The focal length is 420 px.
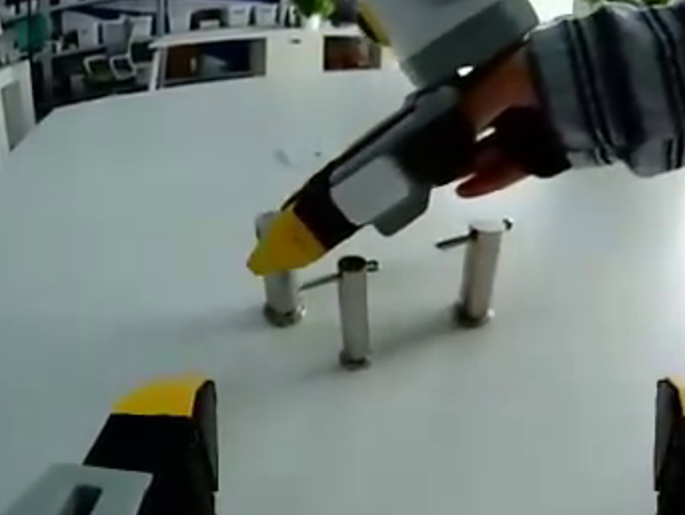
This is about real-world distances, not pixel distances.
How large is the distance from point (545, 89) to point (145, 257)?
0.980 feet

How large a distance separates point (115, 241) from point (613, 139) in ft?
1.193

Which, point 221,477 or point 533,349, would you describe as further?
point 533,349

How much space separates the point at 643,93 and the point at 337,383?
200 millimetres

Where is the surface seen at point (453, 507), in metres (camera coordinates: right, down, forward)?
(0.040, 0.107, 0.152)

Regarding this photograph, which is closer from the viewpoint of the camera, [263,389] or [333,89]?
[263,389]

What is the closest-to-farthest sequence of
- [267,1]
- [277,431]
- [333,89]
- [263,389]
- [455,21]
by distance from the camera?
[455,21]
[277,431]
[263,389]
[333,89]
[267,1]

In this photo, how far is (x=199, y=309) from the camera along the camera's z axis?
0.264m

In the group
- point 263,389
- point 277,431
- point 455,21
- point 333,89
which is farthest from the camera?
point 333,89

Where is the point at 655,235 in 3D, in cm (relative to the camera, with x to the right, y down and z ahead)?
(29.3, -1.2, 32.2)

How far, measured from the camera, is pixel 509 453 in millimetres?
170

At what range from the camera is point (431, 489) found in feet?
0.526

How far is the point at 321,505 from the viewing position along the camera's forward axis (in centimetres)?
15.7

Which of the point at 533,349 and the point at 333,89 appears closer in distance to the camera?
the point at 533,349

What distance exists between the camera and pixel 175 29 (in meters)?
4.165

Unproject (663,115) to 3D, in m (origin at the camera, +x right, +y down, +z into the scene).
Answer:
(0.133, -0.057, 0.132)

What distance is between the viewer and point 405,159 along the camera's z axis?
17.8 cm

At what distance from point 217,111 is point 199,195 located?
0.354 meters

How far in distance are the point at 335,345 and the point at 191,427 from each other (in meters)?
0.152

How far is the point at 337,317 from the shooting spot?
0.847 feet

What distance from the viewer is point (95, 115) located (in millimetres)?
711

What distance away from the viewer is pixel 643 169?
0.156 meters

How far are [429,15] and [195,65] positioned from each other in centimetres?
487.9
